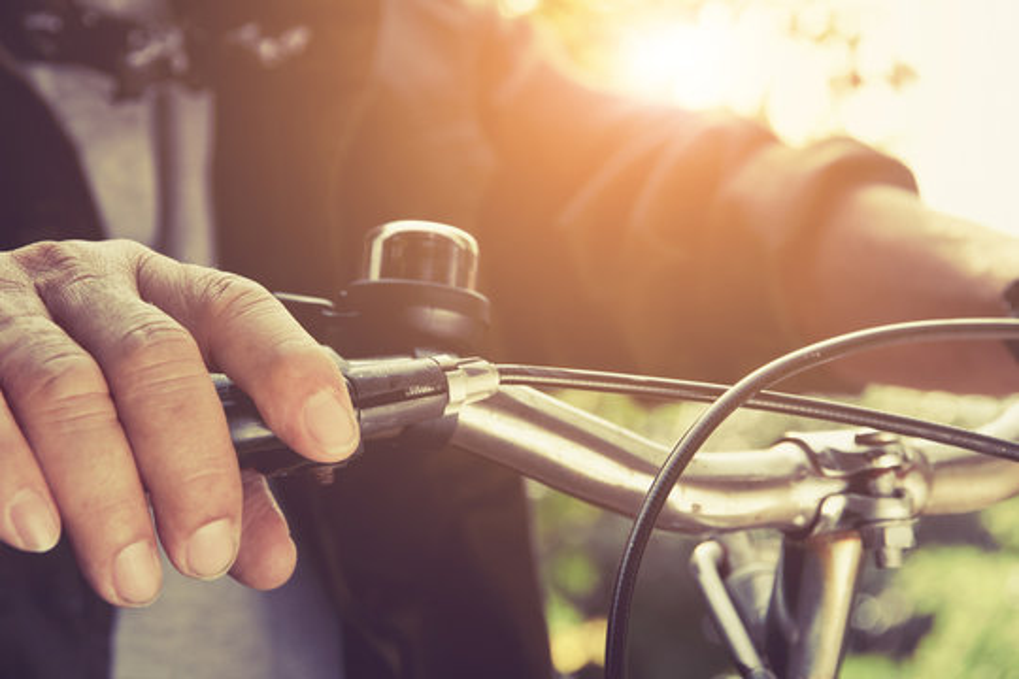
### Jaw opening for the chrome metal tube at pixel (634, 466), in cm?
I'd say 2.5 cm.

### Jaw opening for the bicycle bell, in cm?
I'd say 5.1 cm.

### How far away does the bicycle bell sit from the point where this was shot, in cm?
Depth: 38.2 cm.

